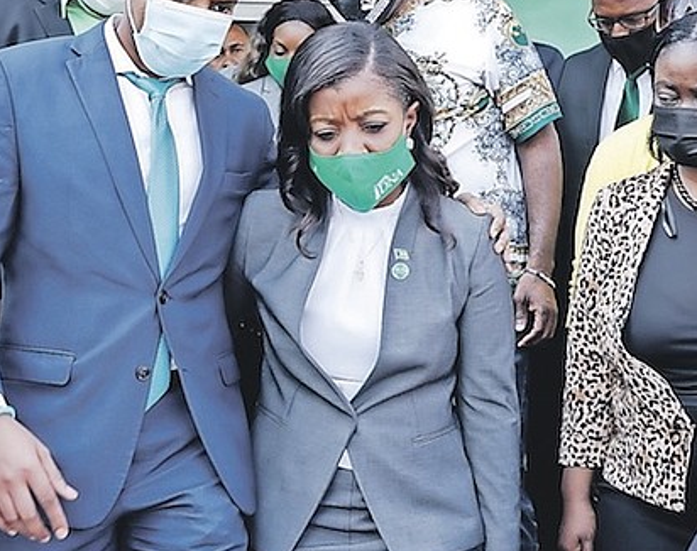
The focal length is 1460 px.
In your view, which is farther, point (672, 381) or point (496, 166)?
point (496, 166)

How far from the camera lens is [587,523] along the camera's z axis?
11.4 feet

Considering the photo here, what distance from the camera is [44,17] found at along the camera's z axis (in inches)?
159

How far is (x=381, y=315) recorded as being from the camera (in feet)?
10.1

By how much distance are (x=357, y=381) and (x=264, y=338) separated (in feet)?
0.81

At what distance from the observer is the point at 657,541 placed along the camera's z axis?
11.0 ft

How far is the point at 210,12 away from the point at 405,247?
2.11 ft

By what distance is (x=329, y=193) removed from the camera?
3190 millimetres

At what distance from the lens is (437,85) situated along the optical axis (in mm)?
3962

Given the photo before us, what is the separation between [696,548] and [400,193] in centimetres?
106

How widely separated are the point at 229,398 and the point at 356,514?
0.36m

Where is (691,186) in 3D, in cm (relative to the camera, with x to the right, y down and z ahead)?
(80, -21, 343)

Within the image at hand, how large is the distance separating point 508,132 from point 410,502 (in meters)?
1.36

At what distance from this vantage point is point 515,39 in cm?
406

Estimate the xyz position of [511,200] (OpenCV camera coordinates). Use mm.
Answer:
(448, -207, 4022)

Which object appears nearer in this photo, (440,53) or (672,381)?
(672,381)

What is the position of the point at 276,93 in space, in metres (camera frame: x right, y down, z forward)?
(-0.24, -0.61, 4.91)

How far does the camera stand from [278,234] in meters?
3.13

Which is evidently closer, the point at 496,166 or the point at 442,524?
the point at 442,524

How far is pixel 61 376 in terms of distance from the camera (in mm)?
2879

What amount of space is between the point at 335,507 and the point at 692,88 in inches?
50.4
